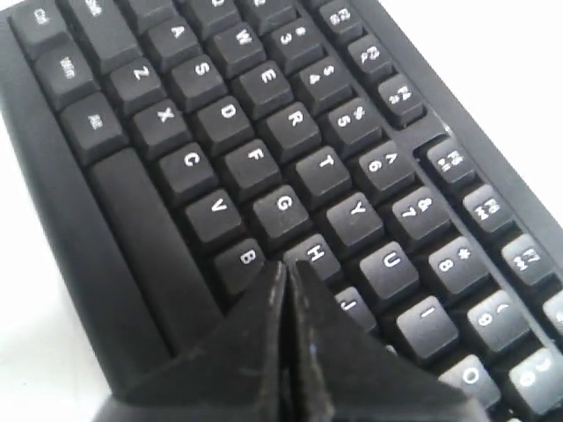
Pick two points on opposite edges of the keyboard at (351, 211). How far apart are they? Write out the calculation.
Physical span ~ 16.6 cm
Edges: (39, 211), (546, 211)
Span in pixels = 546 - 39 = 507 px
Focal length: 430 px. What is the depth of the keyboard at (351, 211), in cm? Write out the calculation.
Depth = focal length * physical span / span in pixels = 430 * 16.6 / 507 = 14.1 cm
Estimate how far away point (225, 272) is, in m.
0.132
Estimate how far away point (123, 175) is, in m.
0.142
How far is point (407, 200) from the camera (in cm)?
13.9
